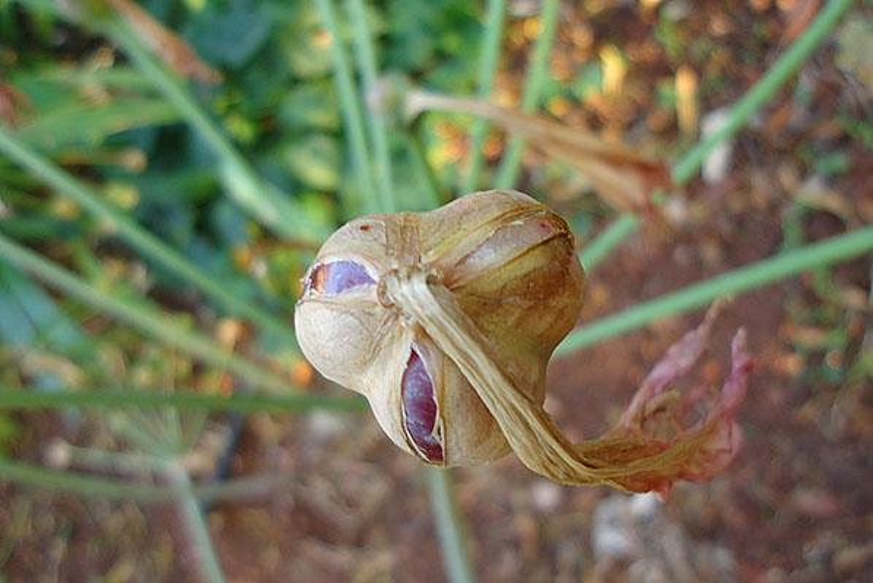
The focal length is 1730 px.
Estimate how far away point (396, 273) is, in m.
0.145
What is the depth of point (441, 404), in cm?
14.6
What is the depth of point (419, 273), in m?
0.144
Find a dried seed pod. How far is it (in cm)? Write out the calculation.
Position in the image: (483, 345)
Endpoints: (317, 257), (720, 463)
Span in the image = √((720 − 317)² + (463 − 257)²) = 453 px
Actual span ≈ 3.9 cm
Distance from the camera = focal length × actual span ÷ span in the image = 1730 × 3.9 ÷ 453 = 14.9 cm
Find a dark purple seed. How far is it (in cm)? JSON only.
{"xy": [421, 408], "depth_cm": 14.8}
